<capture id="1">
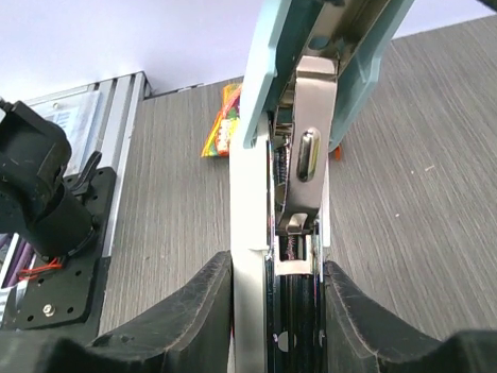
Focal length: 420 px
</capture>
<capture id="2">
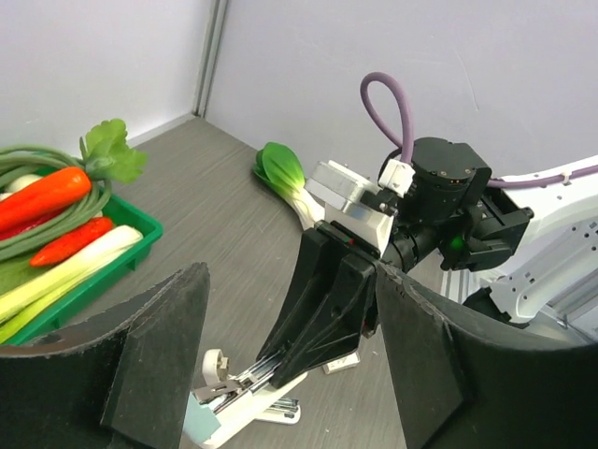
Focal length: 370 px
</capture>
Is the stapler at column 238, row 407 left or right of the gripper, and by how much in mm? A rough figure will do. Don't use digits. forty-one millimetres to the left
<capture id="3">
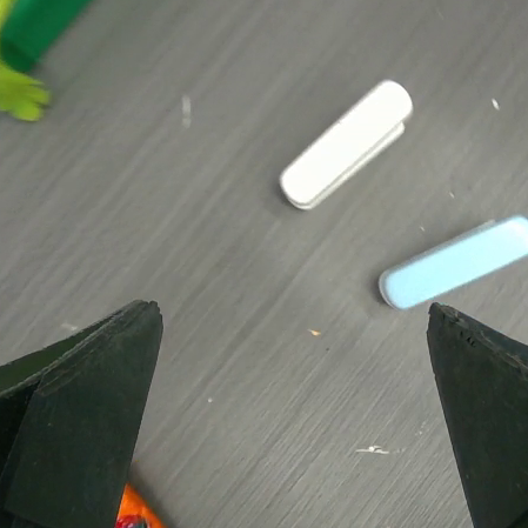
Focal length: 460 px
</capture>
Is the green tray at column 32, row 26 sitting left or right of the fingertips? left
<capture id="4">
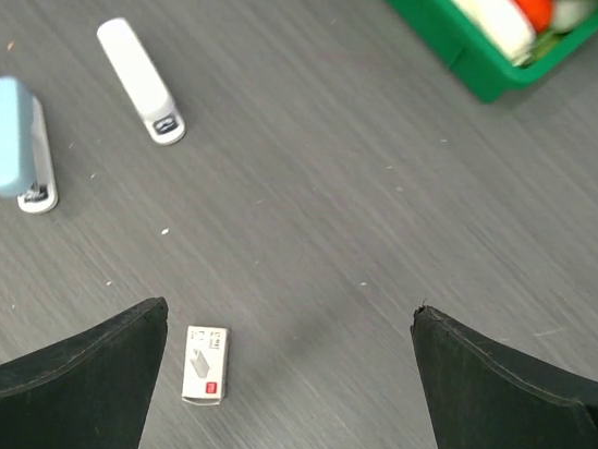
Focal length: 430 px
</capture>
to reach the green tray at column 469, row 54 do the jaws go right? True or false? true
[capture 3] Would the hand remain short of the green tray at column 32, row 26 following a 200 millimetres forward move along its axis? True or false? true
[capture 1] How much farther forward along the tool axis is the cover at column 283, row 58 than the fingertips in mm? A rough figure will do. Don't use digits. twenty-one millimetres
